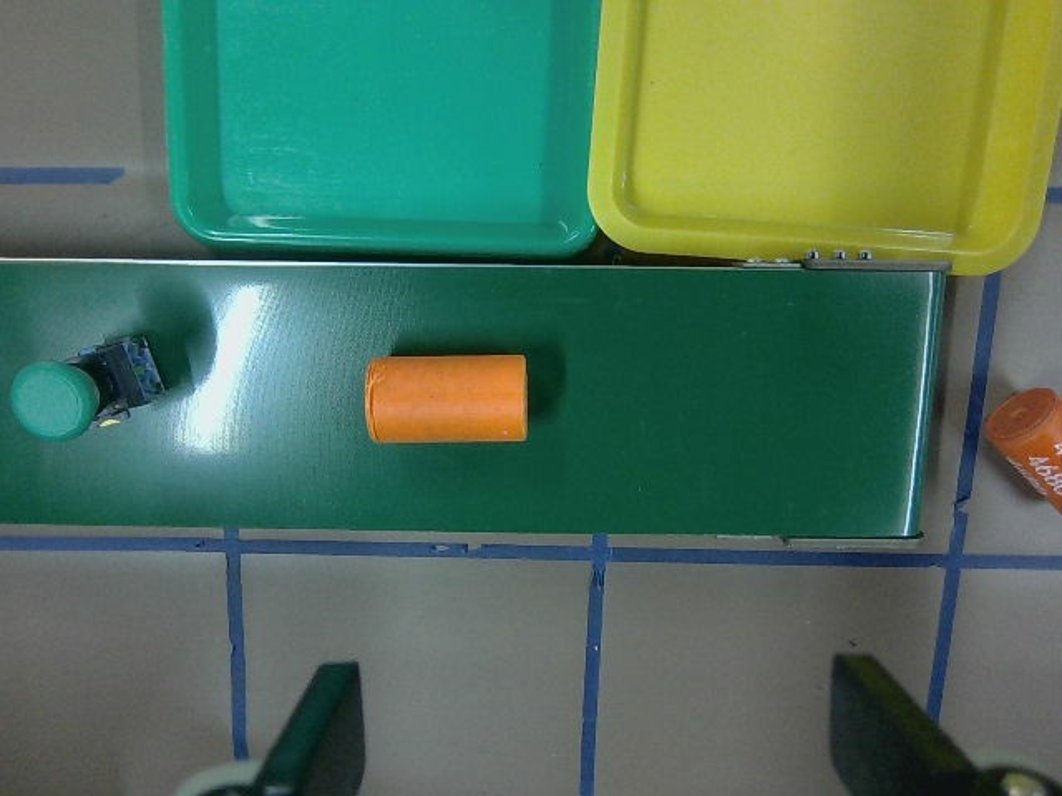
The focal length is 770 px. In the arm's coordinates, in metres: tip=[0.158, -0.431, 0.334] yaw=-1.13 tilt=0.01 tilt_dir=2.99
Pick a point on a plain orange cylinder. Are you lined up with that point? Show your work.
Plain orange cylinder: at (422, 398)
Where the gripper would land: (561, 442)
Error right in the picture ~ -0.070 m
Error up in the picture ~ 0.031 m
Picture right, in the arm's axes = (cos(yaw), sin(yaw)) = (cos(-1.13), sin(-1.13)) = (0.427, -0.904)
Picture up, in the arm's axes = (-sin(yaw), cos(yaw)) = (0.904, 0.427)
Move = error right * picture right + error up * picture up = -0.070 * (0.427, -0.904) + 0.031 * (0.904, 0.427) = (-0.002, 0.077) m
Target = tip + move = (0.158, -0.431) + (-0.002, 0.077) = (0.156, -0.354) m
Distance to move = sqrt((-0.002)**2 + 0.077**2) = 0.077 m
Lined up (within 0.02 m)? 0.077 >= 0.02, so no
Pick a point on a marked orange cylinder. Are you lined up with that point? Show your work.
Marked orange cylinder: at (1023, 430)
Where the gripper would land: (561, 442)
Error right in the picture ~ 0.284 m
Error up in the picture ~ -0.006 m
Picture right, in the arm's axes = (cos(yaw), sin(yaw)) = (cos(-1.13), sin(-1.13)) = (0.427, -0.904)
Picture up, in the arm's axes = (-sin(yaw), cos(yaw)) = (0.904, 0.427)
Move = error right * picture right + error up * picture up = 0.284 * (0.427, -0.904) + (-0.006) * (0.904, 0.427) = (0.116, -0.259) m
Target = tip + move = (0.158, -0.431) + (0.116, -0.259) = (0.274, -0.690) m
Distance to move = sqrt(0.116**2 + (-0.259)**2) = 0.284 m
Lined up (within 0.02 m)? 0.284 >= 0.02, so no
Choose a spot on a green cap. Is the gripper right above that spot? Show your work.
Green cap: at (53, 393)
Where the gripper would land: (561, 442)
Error right in the picture ~ -0.247 m
Error up in the picture ~ 0.038 m
Picture right, in the arm's axes = (cos(yaw), sin(yaw)) = (cos(-1.13), sin(-1.13)) = (0.427, -0.904)
Picture up, in the arm's axes = (-sin(yaw), cos(yaw)) = (0.904, 0.427)
Move = error right * picture right + error up * picture up = -0.247 * (0.427, -0.904) + 0.038 * (0.904, 0.427) = (-0.071, 0.240) m
Target = tip + move = (0.158, -0.431) + (-0.071, 0.240) = (0.087, -0.191) m
Distance to move = sqrt((-0.071)**2 + 0.240**2) = 0.250 m
Lined up (within 0.02 m)? 0.250 >= 0.02, so no
